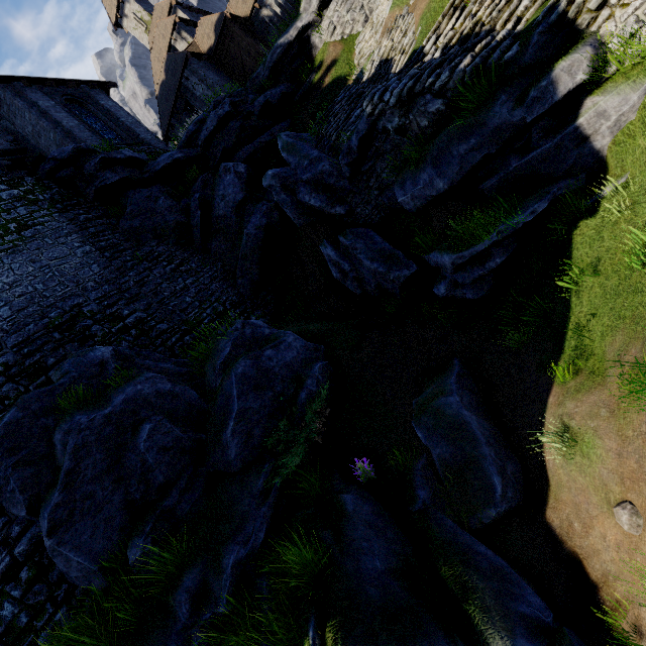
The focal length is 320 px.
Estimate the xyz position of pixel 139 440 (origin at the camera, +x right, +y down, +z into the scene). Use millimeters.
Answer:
(-4110, 2638, 7246)

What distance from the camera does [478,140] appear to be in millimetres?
6641

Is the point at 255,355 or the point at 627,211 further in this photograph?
the point at 255,355

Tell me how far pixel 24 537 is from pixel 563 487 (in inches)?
448

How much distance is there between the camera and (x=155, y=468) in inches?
282

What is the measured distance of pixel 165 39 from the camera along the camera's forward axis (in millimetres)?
29250

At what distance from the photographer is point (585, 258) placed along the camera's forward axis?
19.5 ft

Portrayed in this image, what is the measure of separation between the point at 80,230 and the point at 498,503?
58.1 ft

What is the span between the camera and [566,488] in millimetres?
5047

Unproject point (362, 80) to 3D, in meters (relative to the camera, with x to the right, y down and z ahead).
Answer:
(1.56, -9.50, 12.64)

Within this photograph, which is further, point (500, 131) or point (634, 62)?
point (500, 131)

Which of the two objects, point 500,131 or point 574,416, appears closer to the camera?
point 574,416

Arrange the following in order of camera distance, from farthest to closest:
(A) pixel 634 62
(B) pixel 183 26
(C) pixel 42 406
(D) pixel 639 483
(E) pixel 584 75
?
(B) pixel 183 26
(C) pixel 42 406
(E) pixel 584 75
(A) pixel 634 62
(D) pixel 639 483

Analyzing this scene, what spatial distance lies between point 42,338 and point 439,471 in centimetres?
1253

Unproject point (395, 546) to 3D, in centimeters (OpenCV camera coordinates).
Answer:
(121, 374, 540)

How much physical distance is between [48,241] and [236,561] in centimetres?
1428

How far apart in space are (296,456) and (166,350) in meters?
7.83

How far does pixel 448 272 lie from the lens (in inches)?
324

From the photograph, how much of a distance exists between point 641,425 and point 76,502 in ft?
32.2

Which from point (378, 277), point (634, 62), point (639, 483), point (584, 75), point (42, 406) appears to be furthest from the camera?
point (378, 277)

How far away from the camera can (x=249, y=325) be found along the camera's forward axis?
435 inches

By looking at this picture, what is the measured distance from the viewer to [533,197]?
21.0 ft

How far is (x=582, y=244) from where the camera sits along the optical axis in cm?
606
